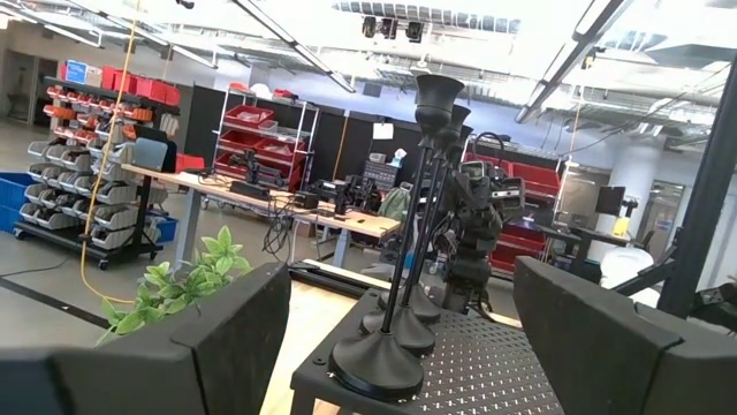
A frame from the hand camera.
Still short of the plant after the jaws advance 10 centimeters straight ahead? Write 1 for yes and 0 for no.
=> 1
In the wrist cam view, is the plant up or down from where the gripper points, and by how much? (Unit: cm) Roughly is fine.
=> down 14 centimeters
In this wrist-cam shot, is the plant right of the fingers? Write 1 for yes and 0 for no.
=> 0
